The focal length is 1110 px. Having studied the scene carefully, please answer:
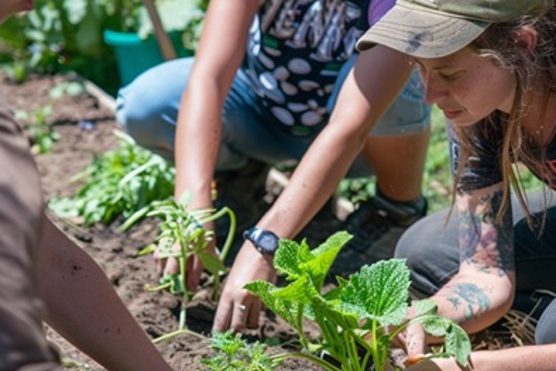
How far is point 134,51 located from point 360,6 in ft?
6.46

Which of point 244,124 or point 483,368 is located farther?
point 244,124

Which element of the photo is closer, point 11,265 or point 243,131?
point 11,265

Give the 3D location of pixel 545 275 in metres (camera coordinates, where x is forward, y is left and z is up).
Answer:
(3.00, -0.73, -0.25)

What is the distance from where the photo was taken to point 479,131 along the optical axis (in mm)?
2743

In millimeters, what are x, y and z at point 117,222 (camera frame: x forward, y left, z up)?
(3884, 553, -127)

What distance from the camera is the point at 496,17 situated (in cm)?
230

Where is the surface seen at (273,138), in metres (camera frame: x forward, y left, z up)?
(3.71, 0.02, 0.15)

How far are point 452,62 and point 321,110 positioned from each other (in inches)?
46.5

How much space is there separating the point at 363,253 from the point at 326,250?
129 cm

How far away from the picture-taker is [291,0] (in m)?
3.34

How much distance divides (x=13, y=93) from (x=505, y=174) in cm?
330

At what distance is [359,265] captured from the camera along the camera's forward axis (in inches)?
140

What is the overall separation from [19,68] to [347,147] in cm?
298

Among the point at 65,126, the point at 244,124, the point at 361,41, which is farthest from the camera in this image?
the point at 65,126

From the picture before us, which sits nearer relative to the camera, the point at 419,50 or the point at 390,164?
the point at 419,50

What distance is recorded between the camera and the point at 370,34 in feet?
7.88

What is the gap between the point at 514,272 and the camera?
112 inches

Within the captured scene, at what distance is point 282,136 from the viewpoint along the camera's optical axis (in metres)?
3.68

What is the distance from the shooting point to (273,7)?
338 centimetres

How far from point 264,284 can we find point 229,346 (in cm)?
15

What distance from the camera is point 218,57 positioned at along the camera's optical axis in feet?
10.6

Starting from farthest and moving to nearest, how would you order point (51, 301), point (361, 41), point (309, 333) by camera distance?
point (309, 333)
point (361, 41)
point (51, 301)
